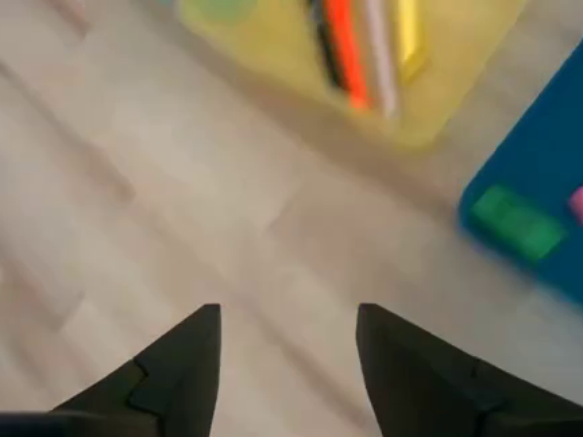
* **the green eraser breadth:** 0.032 meters.
